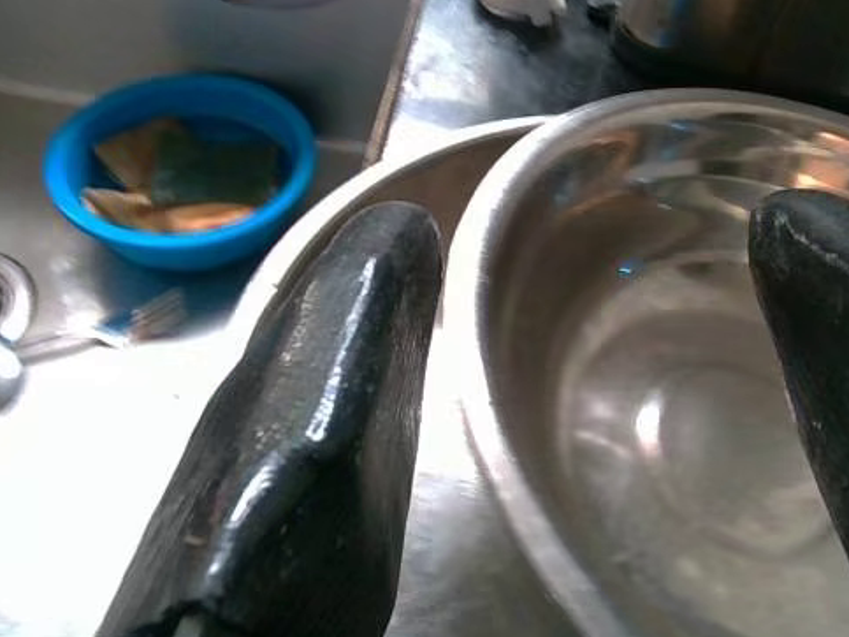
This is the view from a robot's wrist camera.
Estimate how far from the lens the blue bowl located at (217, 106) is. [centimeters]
The camera is 48.1 cm from the blue bowl located at (217, 106).
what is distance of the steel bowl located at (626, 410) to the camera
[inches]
Close to 6.1 in.
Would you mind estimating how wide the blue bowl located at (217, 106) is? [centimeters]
15.6 cm wide.
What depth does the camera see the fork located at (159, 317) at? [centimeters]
Estimated at 40.7 cm.
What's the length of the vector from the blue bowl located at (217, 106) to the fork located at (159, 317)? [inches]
The distance is about 6.0 in.
